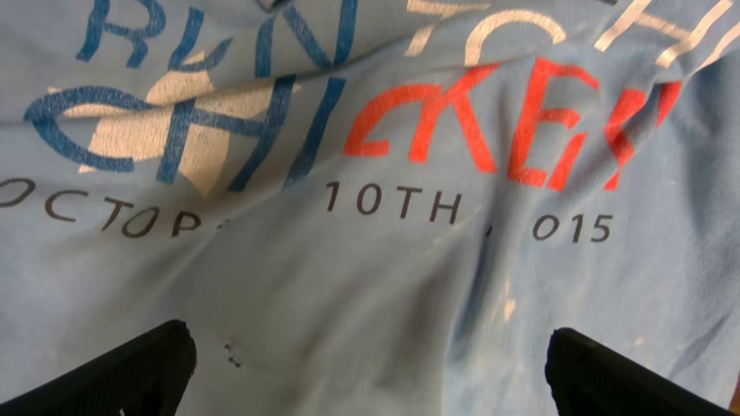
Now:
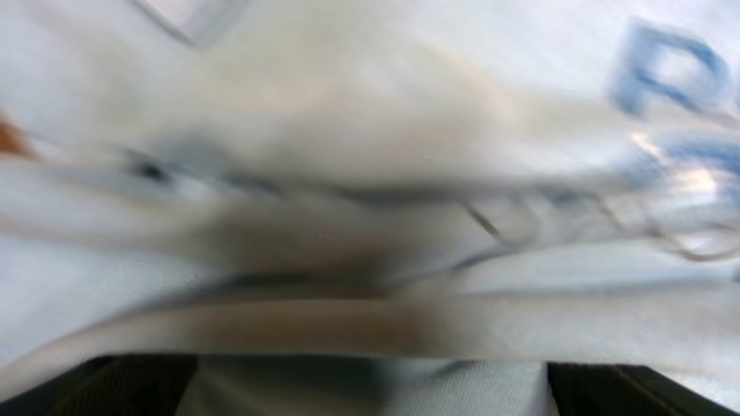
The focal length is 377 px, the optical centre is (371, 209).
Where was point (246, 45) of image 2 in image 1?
out of view
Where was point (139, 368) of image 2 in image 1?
on the gripper
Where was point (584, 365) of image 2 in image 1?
on the gripper
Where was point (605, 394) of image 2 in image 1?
on the gripper
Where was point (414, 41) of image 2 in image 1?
out of view
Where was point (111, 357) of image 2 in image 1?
on the gripper
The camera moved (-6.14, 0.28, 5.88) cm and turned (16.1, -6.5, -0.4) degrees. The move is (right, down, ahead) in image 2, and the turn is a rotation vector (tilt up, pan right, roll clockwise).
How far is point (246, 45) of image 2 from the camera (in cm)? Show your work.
Same point in image 1: out of view, so can't triangulate
Estimated depth: about 10.8 cm
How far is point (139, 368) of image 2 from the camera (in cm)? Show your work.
Same point in image 1: it moves with the camera, so can't triangulate
Estimated depth: about 7.5 cm
